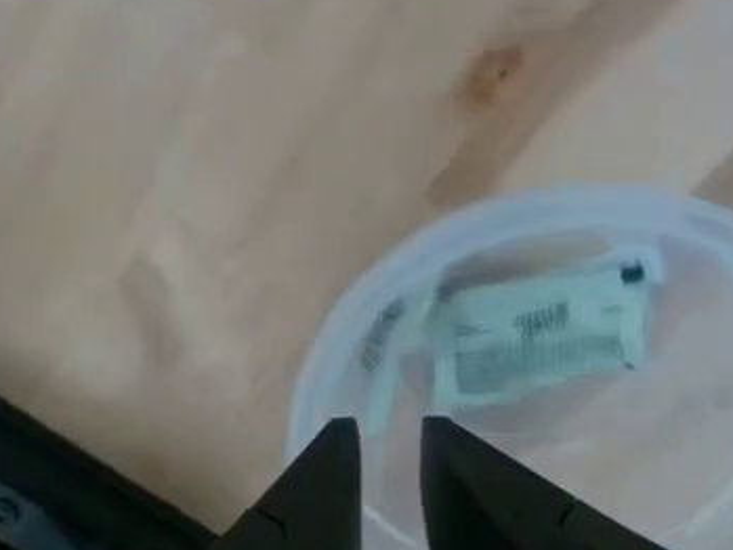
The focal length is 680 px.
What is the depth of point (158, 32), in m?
0.16
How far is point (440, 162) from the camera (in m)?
0.16
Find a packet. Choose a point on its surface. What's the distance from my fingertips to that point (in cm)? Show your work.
Where the fingertips would meet: pixel (383, 438), depth: about 11.0 cm
Packet: pixel (547, 328), depth: about 16.8 cm
Ahead = object depth - fingertip depth = 16.8 - 11.0 = 5.8 cm
Right of the fingertips: about 4.6 cm
Down from the fingertips: about -1.7 cm
Straight-line distance = sqrt(ahead^2 + right^2 + down^2) = sqrt(5.8^2 + 4.6^2 + (-1.7)^2) = 7.6 cm
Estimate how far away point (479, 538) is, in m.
0.08
